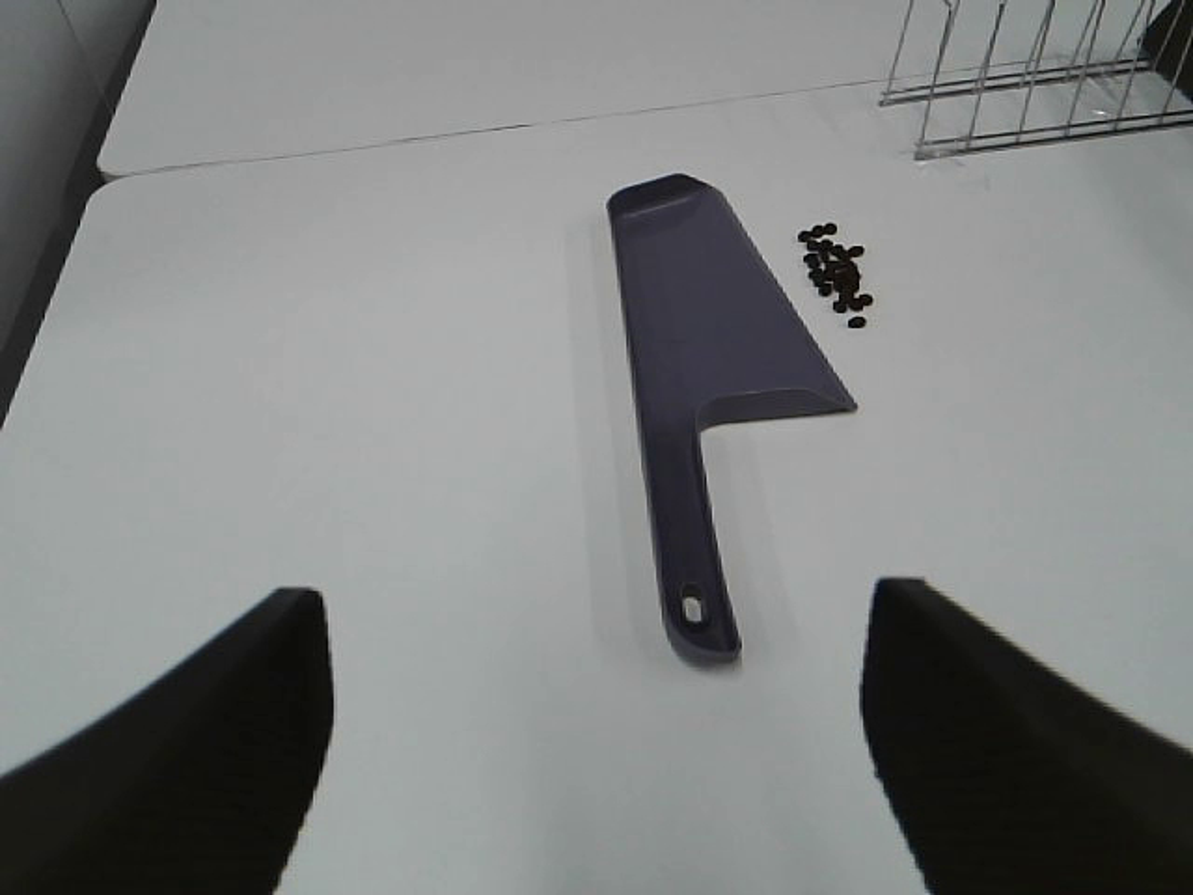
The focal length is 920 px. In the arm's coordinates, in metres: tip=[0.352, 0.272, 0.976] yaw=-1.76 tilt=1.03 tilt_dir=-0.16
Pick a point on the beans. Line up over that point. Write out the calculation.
Beans: at (837, 273)
Going straight down, the gripper lands: below the picture
Error right in the picture ≈ 0.134 m
Error up in the picture ≈ 0.329 m
Picture right, in the arm's axes = (cos(yaw), sin(yaw)) = (cos(-1.76), sin(-1.76)) = (-0.188, -0.982)
Picture up, in the arm's axes = (-sin(yaw), cos(yaw)) = (0.982, -0.188)
Move = error right × picture right + error up × picture up = 0.134 × (-0.188, -0.982) + 0.329 × (0.982, -0.188) = (0.298, -0.193) m
Target = tip + move = (0.352, 0.272) + (0.298, -0.193) = (0.650, 0.079) m
Length of the move = √(0.298² + (-0.193)²) = 0.355 m
Lined up already (within 0.02 m)? 0.355 ≥ 0.02, so no
